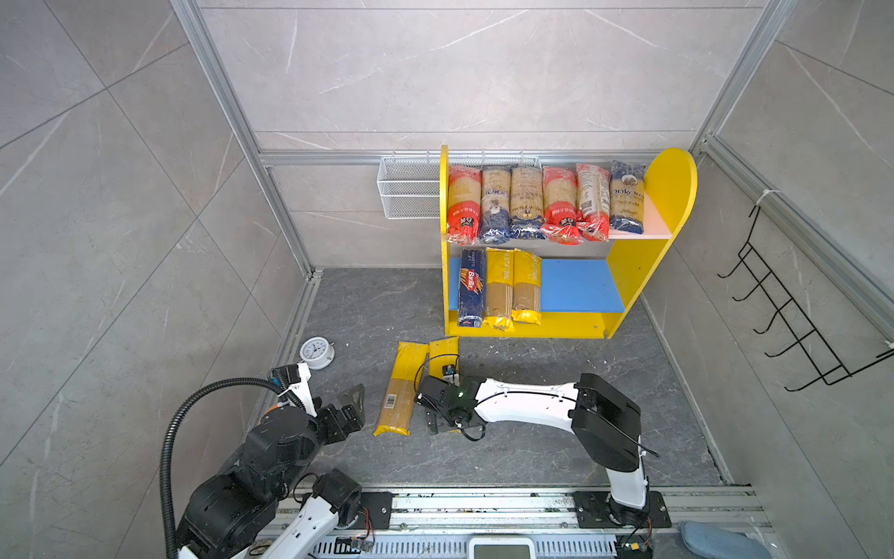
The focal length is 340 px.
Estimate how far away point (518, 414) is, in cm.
55.9
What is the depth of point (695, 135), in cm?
90.6
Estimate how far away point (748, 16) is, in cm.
71.9
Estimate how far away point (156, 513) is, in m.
0.39
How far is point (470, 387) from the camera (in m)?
0.63
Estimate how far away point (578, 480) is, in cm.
79.5
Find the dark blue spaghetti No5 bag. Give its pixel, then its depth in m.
(472, 275), 0.959 m
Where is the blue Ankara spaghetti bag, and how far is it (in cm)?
(627, 179), 82.0 cm
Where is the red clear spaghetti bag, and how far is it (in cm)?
(464, 186), 79.4 cm
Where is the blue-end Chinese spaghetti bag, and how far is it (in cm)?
(527, 222), 70.4 cm
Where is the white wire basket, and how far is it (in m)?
(409, 189), 0.907 m
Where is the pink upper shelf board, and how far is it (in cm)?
(653, 228), 74.0 cm
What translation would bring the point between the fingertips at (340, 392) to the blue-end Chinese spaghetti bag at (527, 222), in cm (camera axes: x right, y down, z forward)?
36.7, -33.6, 6.4
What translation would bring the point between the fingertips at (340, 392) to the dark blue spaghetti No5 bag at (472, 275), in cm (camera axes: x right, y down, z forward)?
26.7, -24.2, 31.9
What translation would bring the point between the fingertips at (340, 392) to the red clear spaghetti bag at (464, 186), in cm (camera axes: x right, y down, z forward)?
23.8, -44.0, 15.3
